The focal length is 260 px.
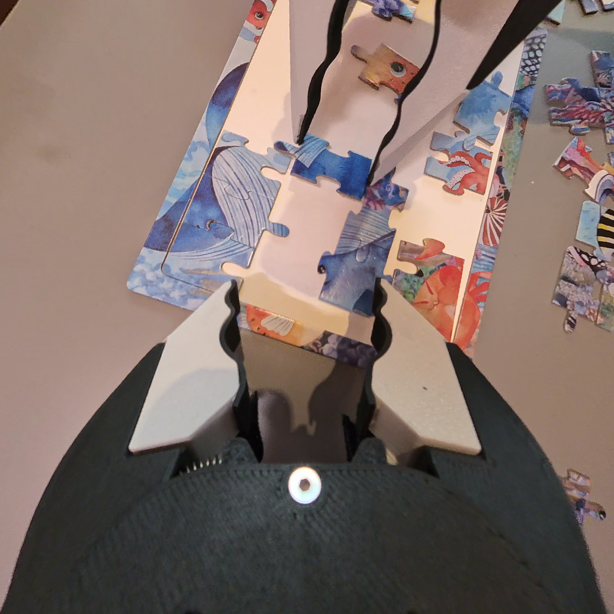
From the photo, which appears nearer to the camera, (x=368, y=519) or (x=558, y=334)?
(x=368, y=519)

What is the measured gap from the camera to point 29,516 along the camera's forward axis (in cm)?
13.1

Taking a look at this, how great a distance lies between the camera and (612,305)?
18.5 centimetres

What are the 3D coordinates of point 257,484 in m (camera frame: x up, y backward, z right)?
(-0.034, -0.049, -0.009)

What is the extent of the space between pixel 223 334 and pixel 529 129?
26.6cm

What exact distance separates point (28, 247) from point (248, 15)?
0.208m

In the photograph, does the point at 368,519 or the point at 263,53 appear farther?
the point at 263,53

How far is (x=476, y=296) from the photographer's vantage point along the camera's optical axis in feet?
0.573

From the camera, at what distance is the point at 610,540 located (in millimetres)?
164

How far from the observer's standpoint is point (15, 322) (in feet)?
0.462

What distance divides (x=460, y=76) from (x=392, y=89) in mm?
100

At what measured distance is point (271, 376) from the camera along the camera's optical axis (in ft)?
0.503

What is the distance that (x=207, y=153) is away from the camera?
0.541 ft

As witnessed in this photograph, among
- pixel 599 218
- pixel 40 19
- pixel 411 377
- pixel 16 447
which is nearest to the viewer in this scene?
pixel 411 377

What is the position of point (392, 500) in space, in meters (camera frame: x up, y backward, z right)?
(-0.036, -0.047, 0.016)

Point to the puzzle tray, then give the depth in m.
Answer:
(156,279), 0.152 m

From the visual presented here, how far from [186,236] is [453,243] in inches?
6.92

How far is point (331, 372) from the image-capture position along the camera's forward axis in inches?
6.20
